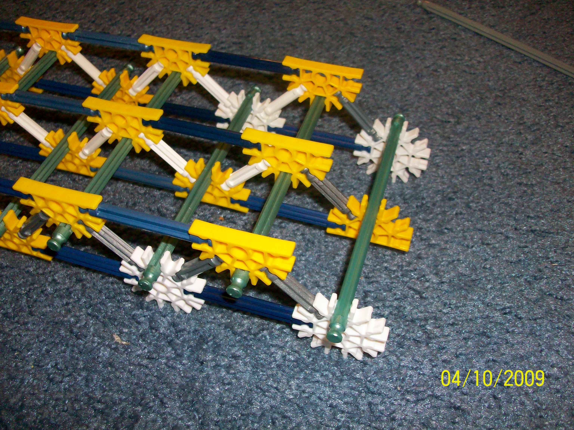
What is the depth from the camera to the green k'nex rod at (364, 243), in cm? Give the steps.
Opposite edges: (398, 114), (333, 343)
Actual size parallel to the image plane ≈ 10.2 cm
Size in the image = sqrt((398 - 333)^2 + (343 - 114)^2) = 238 px
Focal length ≈ 560 px
Distance = focal length * actual size / size in the image = 560 * 10.2 / 238 = 24.0 cm
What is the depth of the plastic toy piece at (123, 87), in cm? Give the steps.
Opposite edges: (98, 76), (153, 95)
Actual size parallel to the image plane ≈ 3.2 cm
Size in the image = sqrt((153 - 98)^2 + (95 - 76)^2) = 58 px
Distance = focal length * actual size / size in the image = 560 * 3.2 / 58 = 30.9 cm
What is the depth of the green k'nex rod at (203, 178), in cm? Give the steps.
Opposite edges: (255, 87), (142, 290)
Actual size parallel to the image plane ≈ 10.5 cm
Size in the image = sqrt((255 - 142)^2 + (290 - 87)^2) = 232 px
Distance = focal length * actual size / size in the image = 560 * 10.5 / 232 = 25.3 cm
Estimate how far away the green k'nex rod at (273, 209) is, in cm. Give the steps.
Opposite edges: (323, 97), (232, 296)
Actual size parallel to the image plane ≈ 9.4 cm
Size in the image = sqrt((323 - 232)^2 + (296 - 97)^2) = 219 px
Distance = focal length * actual size / size in the image = 560 * 9.4 / 219 = 24.0 cm
